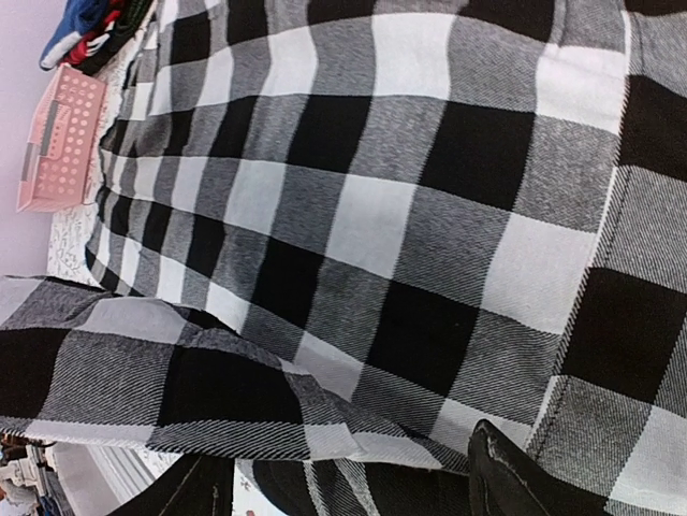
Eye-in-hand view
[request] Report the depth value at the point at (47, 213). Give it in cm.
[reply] 60.6
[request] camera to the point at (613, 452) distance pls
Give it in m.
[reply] 0.095
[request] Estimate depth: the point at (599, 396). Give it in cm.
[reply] 9.9
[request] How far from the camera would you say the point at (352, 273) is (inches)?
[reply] 6.5
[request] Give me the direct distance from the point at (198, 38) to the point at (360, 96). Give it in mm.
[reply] 165
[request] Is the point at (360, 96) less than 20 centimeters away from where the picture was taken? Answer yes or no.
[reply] yes
